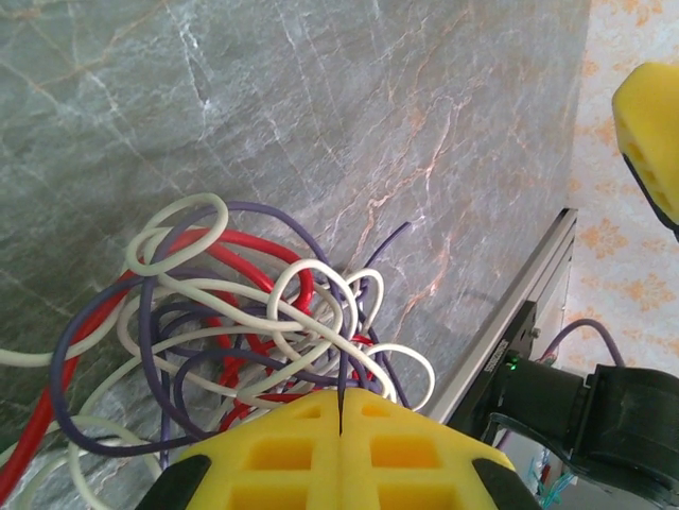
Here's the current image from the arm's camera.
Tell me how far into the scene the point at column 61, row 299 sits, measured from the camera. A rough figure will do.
Maybe 8 centimetres.
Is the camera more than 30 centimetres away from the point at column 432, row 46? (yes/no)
no
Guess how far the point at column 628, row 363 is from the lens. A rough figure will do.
Roughly 60 centimetres from the viewpoint.
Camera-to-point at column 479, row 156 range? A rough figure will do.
24 centimetres from the camera.
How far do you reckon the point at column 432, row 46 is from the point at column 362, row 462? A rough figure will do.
About 17 centimetres apart.
